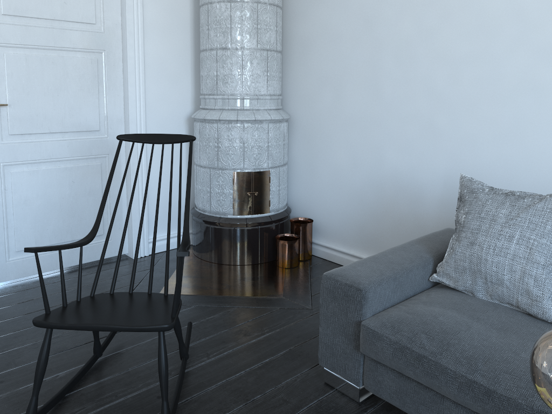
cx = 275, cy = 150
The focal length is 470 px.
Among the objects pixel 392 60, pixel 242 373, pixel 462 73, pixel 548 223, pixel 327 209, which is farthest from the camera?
pixel 327 209

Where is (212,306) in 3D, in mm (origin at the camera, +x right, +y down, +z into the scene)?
(-363, 890, 2697)

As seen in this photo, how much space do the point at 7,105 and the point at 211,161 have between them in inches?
51.4

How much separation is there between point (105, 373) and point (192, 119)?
2.05m

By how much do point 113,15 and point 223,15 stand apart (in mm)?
766

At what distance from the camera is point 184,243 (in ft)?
6.54

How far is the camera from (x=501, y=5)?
245 centimetres

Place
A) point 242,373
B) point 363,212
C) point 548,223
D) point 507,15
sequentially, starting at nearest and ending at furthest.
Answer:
point 548,223
point 242,373
point 507,15
point 363,212

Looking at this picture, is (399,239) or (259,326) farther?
(399,239)

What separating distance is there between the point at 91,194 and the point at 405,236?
212 centimetres

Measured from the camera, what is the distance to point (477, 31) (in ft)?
8.36

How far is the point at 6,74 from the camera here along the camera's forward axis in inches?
113

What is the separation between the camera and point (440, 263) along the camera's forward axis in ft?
6.82

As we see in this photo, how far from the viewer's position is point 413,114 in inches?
113

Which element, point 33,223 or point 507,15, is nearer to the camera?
point 507,15

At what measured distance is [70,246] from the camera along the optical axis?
1.92 meters

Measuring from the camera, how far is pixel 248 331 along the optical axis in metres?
2.43

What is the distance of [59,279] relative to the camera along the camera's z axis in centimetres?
307

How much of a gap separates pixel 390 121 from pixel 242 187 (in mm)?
1095

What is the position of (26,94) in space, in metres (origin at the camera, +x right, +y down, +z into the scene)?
(-1.55, -0.35, 2.95)

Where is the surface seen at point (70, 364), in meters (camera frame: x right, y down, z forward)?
(-0.91, 0.96, 2.12)

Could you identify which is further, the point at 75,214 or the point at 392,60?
the point at 75,214

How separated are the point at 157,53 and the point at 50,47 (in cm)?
72
